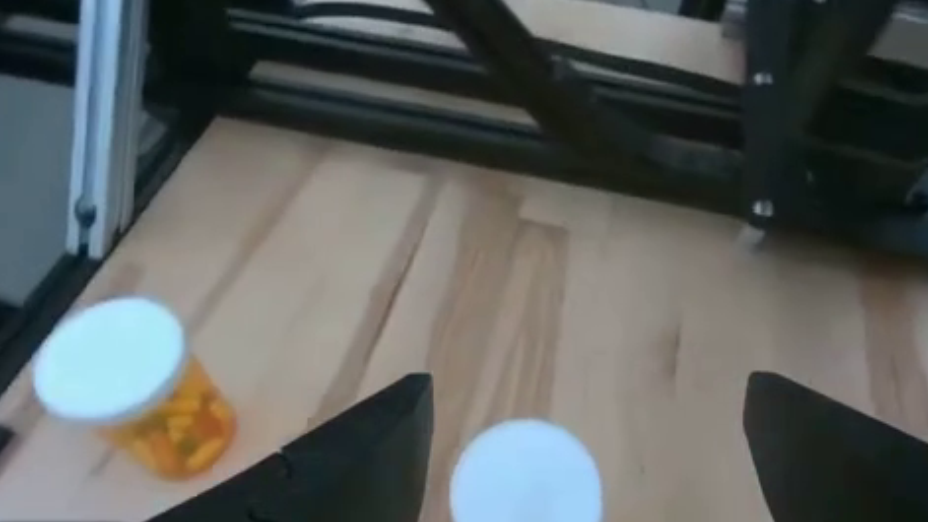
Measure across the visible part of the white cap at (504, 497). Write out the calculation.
Actual size ≈ 4.4 cm
Endpoints: (450, 497), (601, 497)
Size in the image = 601 - 450 = 151 px
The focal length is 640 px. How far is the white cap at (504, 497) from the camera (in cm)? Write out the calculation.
Depth = focal length * actual size / size in the image = 640 * 4.4 / 151 = 18.6 cm
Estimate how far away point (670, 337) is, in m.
0.300
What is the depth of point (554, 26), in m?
0.438
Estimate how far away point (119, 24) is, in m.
0.289
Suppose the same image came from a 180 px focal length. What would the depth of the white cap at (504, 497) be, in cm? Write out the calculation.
Depth = focal length * actual size / size in the image = 180 * 4.4 / 151 = 5.2 cm
